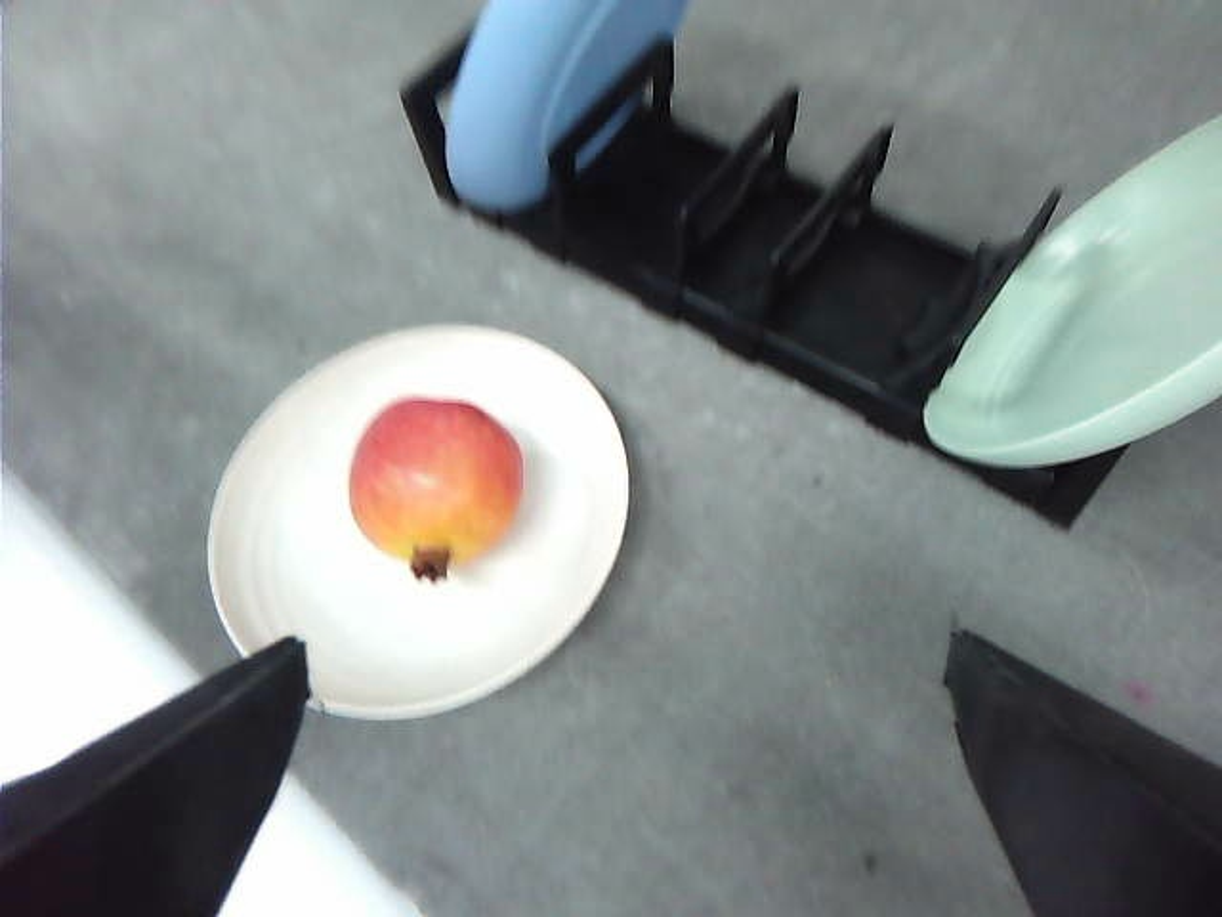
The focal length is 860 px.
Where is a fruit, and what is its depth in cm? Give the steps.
Pixel: (434, 482)
Edge pixels: (367, 428), (503, 536)
Span in the image = sqrt((503 - 367)**2 + (536 - 428)**2) = 174 px
Real span ~ 7.8 cm
Depth = focal length * real span / span in the image = 860 * 7.8 / 174 = 38.6 cm
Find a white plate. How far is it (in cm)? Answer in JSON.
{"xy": [396, 644], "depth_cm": 39.7}
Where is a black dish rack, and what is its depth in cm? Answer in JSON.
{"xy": [808, 281], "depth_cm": 47.5}
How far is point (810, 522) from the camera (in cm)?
41.3
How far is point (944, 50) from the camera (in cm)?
56.9
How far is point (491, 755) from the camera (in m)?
0.372
